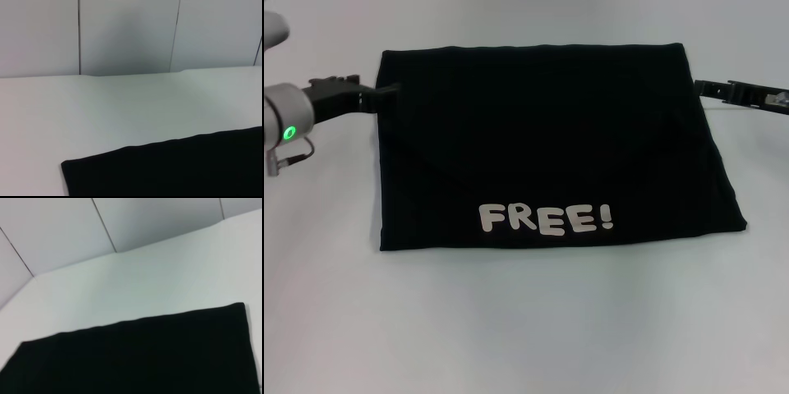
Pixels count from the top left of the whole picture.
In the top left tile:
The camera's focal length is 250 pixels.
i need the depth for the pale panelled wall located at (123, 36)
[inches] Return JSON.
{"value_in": 32.0}
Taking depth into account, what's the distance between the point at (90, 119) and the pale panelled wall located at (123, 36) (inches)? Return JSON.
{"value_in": 14.6}
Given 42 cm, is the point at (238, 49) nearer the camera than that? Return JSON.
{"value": false}
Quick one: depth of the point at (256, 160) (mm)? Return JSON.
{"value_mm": 462}
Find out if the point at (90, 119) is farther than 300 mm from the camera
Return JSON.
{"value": true}
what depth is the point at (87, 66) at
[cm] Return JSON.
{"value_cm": 81.0}
